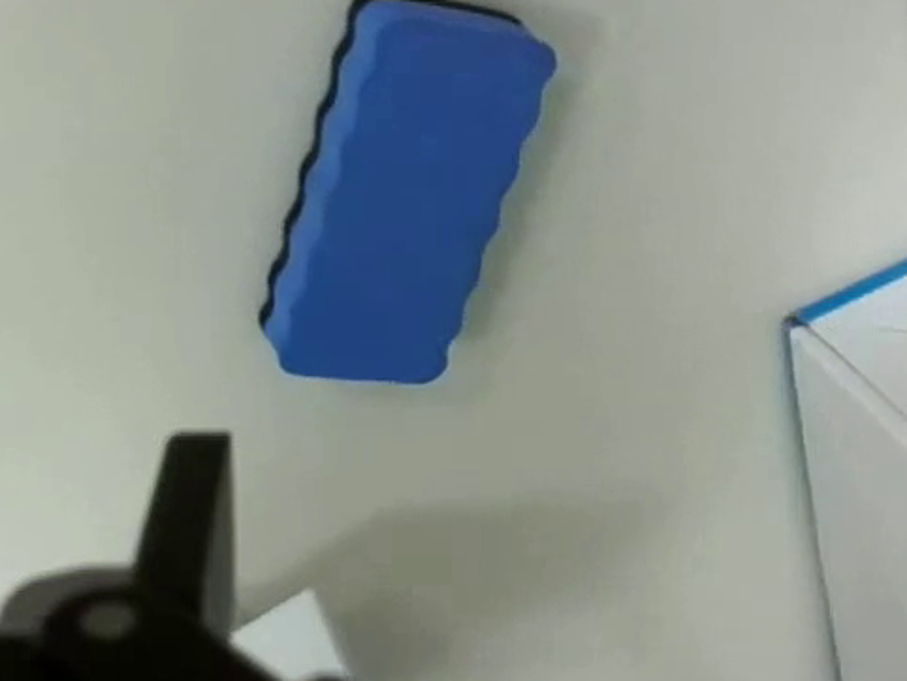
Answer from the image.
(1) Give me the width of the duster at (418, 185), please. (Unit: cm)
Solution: About 5.6cm across.
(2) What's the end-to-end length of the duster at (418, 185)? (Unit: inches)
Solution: Somewhere around 4.3in.
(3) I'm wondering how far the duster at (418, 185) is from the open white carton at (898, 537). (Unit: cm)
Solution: 21.5cm or so.
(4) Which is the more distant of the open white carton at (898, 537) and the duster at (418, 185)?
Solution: Looks like the open white carton.
